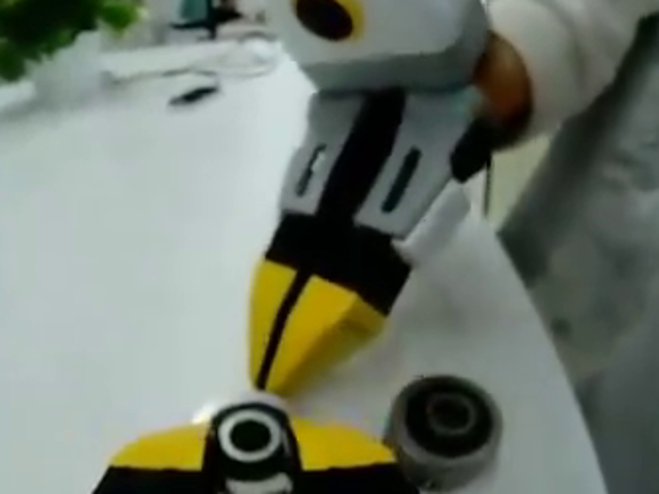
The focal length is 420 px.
Give a pixel on a wheel, and its distance along the optical axis in cm. (252, 433), 12.3 cm
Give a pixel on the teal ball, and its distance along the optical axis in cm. Can't see any teal ball
